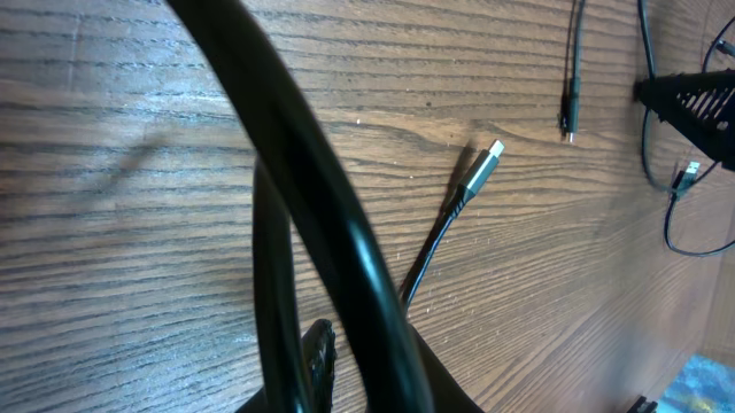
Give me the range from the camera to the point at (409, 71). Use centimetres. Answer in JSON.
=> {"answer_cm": 15.7}
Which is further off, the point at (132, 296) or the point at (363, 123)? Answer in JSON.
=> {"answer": "point at (363, 123)"}
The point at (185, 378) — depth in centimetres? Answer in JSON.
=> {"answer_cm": 12.2}
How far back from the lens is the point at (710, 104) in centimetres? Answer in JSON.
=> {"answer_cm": 28.0}
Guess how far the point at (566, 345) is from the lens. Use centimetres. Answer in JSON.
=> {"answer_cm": 32.5}
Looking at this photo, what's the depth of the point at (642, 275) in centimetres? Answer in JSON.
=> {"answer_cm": 42.9}
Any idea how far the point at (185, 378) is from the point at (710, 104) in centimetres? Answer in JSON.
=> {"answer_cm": 38.0}
